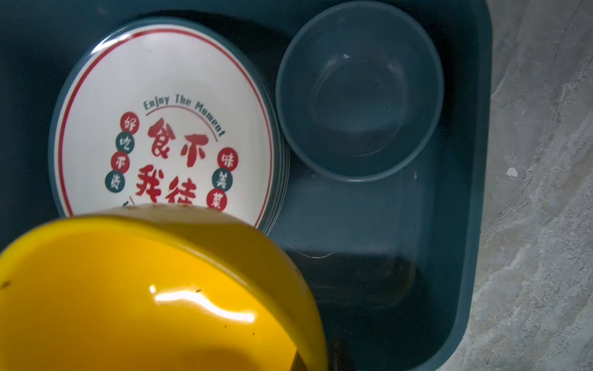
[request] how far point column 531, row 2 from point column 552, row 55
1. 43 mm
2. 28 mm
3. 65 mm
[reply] 1
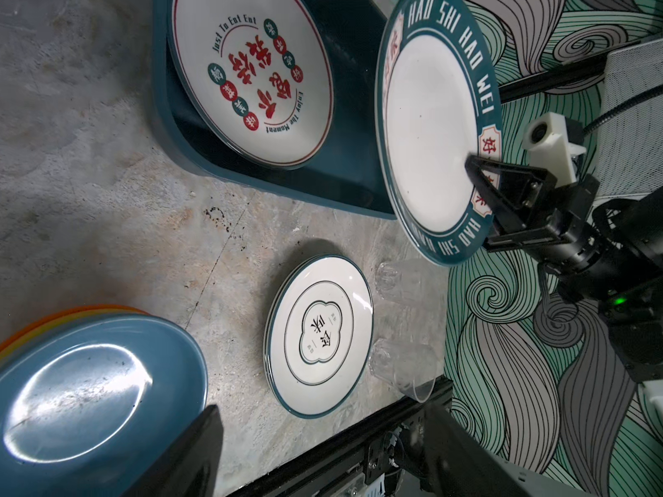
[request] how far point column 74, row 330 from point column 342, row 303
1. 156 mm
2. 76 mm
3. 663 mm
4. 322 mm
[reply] 4
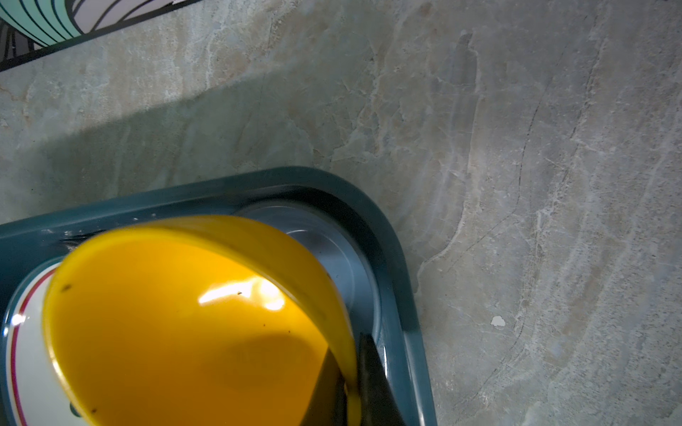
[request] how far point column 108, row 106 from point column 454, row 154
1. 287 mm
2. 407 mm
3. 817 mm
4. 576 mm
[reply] 1
